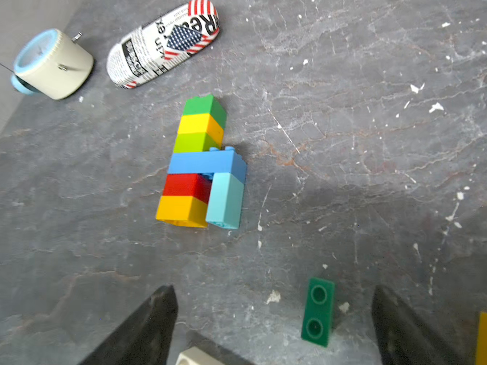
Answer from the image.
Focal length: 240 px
Input: If you measured the build with a tape, what would you get along its longest side? Tell me briefly.
Output: Approximately 4.5 inches.
Input: What distance separates the clock from the camera? Tell me briefly.
Output: About 12.7 inches from the camera.
Input: Which object has the greater depth, the build or the green brick? Tell me briefly.
Output: The build, I'd say.
Input: Tell me the distance from the viewpoint to the case. Tell me briefly.
Output: Maybe 11.6 inches.
Input: would the build be more than 2 inches across
Output: yes
Input: I'd like to know the width of the green brick. Tell me briefly.
Output: 0.7 inches
